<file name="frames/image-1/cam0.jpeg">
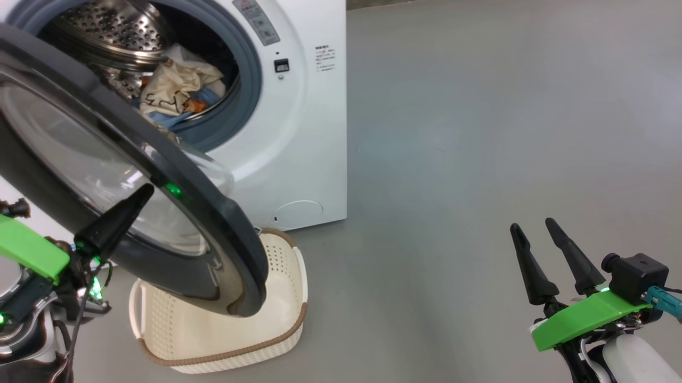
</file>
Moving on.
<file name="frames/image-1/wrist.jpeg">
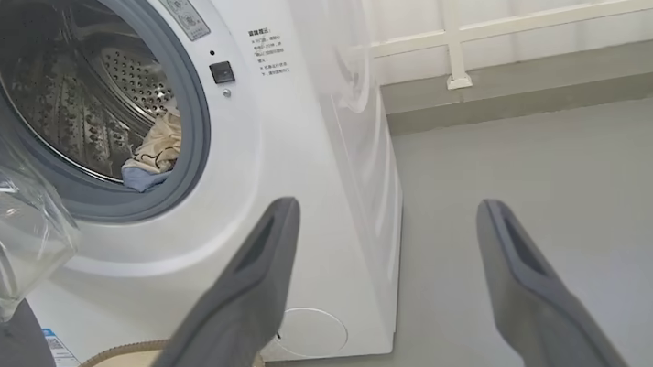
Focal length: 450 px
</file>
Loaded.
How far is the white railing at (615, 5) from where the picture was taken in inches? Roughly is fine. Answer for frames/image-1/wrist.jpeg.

approx. 46 inches

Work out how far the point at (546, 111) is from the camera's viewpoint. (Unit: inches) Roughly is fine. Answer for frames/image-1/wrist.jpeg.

approx. 48 inches

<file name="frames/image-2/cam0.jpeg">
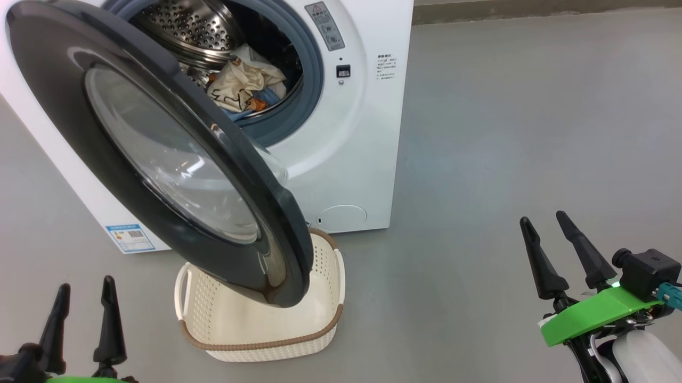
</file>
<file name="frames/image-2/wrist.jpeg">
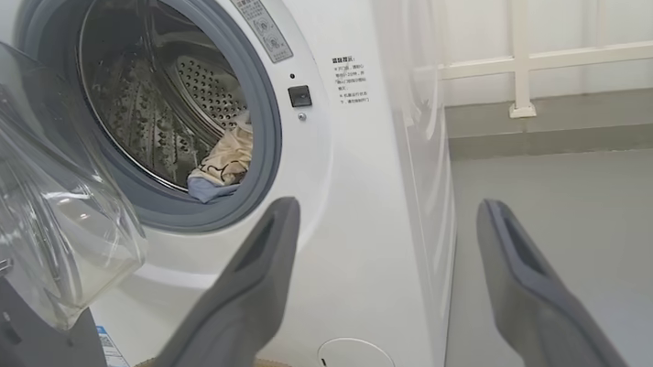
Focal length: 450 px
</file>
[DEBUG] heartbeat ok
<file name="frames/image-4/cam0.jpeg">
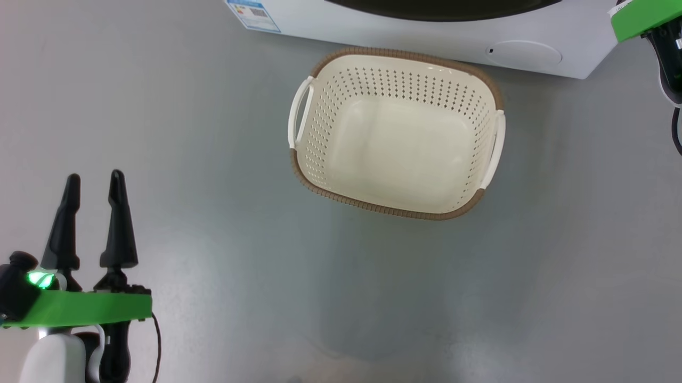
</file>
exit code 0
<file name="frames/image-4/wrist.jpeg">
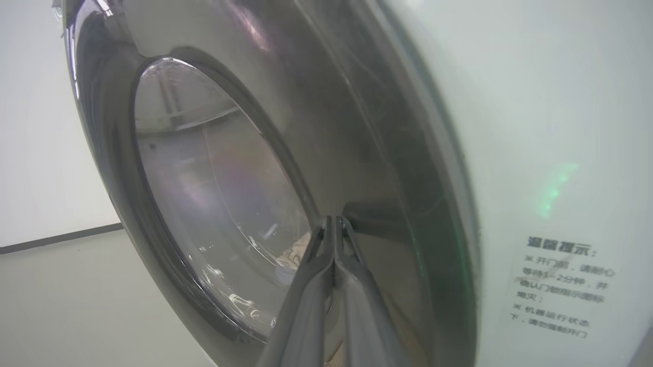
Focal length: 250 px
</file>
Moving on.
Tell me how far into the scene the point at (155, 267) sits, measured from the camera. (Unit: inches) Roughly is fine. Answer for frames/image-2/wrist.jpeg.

approx. 26 inches

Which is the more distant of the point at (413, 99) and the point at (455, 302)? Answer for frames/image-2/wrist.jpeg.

the point at (455, 302)

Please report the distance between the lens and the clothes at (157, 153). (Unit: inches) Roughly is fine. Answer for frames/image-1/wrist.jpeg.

approx. 27 inches

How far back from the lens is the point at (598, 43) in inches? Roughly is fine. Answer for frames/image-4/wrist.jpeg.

approx. 3 inches

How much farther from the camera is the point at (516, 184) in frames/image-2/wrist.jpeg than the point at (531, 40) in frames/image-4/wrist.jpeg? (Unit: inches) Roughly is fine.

40 inches

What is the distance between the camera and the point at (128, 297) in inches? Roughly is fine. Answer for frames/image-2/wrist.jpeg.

approx. 27 inches

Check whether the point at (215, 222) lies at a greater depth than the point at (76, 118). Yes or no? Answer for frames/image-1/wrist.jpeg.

no

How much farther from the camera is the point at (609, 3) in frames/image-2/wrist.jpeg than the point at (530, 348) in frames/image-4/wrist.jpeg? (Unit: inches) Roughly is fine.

40 inches

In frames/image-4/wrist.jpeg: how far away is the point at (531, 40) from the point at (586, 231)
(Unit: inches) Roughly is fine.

approx. 3 inches

